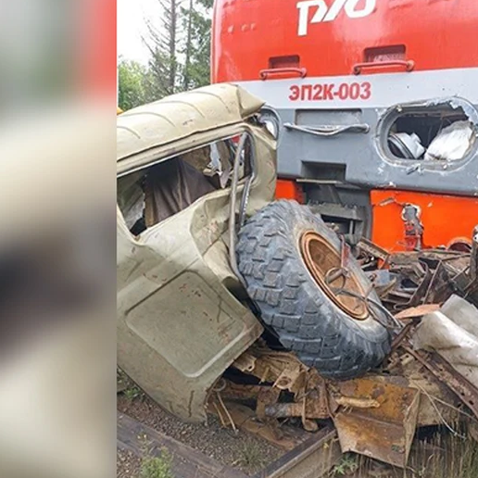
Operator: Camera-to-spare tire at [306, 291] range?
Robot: 4.3 meters.
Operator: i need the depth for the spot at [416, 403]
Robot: 4.5 meters.
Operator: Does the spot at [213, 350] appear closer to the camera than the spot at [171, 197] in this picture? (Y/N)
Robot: Y.
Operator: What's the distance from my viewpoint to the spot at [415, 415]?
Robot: 4.5 meters.
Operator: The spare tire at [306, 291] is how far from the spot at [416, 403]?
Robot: 0.9 meters.
